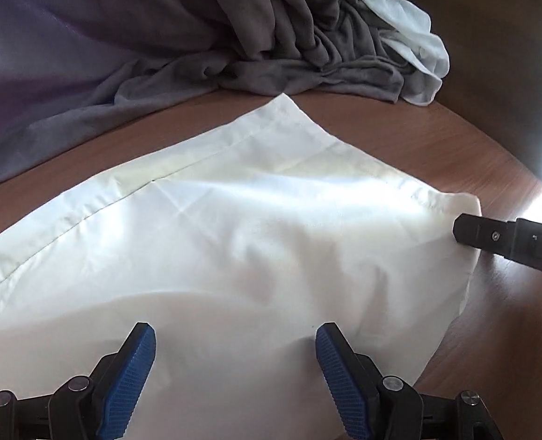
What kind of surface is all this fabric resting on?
A brown, wood-like surface
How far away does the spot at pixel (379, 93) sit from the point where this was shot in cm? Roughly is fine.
About 33 cm from the camera.
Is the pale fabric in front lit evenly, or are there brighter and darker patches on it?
Brighter and darker patches
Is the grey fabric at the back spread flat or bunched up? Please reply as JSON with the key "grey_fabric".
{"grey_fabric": "bunched up"}
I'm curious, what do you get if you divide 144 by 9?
Dividing 144 by 9 gives 16.
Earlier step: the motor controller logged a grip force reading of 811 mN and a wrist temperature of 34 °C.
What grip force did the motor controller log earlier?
811 mN
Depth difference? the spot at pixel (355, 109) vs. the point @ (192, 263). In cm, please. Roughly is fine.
16 cm more distance.
